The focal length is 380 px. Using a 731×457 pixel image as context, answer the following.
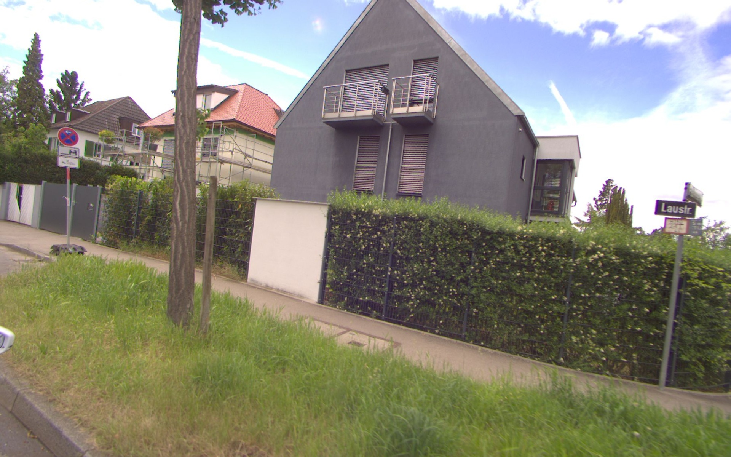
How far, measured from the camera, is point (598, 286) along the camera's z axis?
5.41 meters

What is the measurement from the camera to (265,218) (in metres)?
7.67

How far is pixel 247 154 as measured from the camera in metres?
24.5

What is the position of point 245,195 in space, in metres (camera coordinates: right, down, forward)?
(-2.67, -0.91, 8.24)

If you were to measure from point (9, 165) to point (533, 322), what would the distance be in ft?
67.5

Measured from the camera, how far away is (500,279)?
5.69m

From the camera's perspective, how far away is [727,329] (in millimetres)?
5380

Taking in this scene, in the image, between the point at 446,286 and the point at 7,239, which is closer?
the point at 446,286

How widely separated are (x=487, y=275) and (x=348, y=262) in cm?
258

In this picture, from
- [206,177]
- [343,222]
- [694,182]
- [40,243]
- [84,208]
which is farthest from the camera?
[206,177]

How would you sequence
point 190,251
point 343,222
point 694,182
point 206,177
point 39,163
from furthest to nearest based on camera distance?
point 206,177 → point 39,163 → point 343,222 → point 694,182 → point 190,251

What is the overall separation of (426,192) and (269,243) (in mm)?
7807

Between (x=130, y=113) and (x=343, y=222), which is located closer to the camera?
(x=343, y=222)

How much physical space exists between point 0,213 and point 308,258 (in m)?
16.8

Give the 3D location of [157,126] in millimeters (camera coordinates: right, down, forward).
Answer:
(-15177, -7802, 27180)

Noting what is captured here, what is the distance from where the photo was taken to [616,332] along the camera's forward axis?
5590 mm

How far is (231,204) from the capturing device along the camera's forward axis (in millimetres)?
8552

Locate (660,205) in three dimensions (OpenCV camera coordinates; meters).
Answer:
(3.78, -0.42, 4.84)

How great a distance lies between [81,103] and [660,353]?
53734 mm

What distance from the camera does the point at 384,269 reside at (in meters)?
6.47

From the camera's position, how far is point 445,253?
5.77 m

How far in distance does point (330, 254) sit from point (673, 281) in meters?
5.17

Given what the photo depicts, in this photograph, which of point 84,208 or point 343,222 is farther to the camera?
point 84,208
